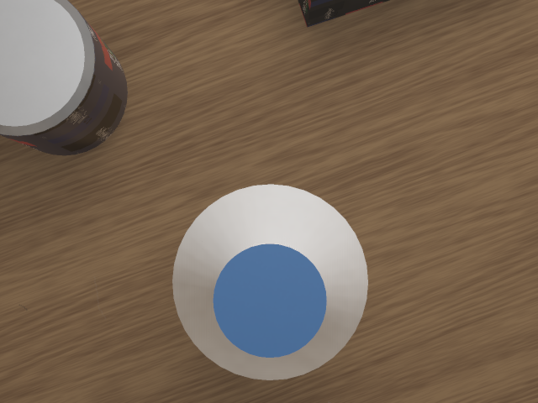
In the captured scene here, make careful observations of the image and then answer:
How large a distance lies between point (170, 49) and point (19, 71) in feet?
0.425

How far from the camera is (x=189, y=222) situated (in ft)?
1.792

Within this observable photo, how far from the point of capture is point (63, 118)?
442mm

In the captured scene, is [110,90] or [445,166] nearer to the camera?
[110,90]

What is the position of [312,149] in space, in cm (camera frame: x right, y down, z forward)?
(2.6, -3.1, 54.8)

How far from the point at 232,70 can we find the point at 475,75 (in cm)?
14.4

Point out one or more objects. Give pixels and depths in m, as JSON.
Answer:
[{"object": "can", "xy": [56, 79], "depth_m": 0.439}]

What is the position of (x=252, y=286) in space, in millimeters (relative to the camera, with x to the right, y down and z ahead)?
(-4, 23, 244)

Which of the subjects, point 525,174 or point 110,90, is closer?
point 110,90

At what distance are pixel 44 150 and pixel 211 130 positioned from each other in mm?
97

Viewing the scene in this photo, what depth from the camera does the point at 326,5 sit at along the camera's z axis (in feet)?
1.677

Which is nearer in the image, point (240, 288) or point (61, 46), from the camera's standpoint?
point (240, 288)

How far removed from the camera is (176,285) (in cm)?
35.4

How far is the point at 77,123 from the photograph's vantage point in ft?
1.530

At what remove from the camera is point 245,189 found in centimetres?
35.9

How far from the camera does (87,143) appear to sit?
52.2 centimetres

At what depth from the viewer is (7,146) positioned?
1.799ft

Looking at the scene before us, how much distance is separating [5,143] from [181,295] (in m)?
0.244
